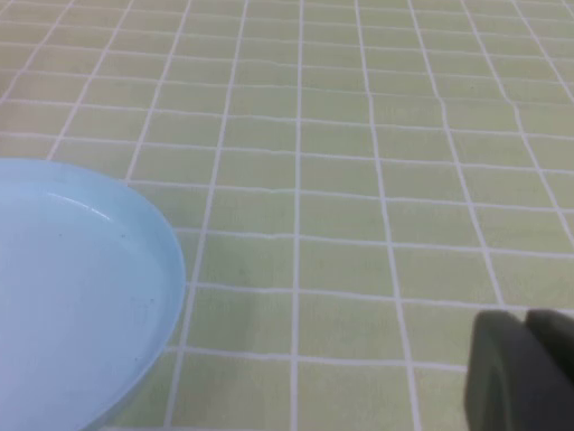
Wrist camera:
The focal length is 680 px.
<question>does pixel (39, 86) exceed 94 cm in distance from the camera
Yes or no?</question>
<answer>No</answer>
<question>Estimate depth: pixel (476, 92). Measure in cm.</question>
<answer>52.7 cm</answer>
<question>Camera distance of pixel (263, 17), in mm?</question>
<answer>621 mm</answer>
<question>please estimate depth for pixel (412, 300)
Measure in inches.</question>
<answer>13.4 in</answer>
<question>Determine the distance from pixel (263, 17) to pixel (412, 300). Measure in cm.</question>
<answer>36.7 cm</answer>
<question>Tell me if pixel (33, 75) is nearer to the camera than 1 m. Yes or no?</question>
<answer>Yes</answer>
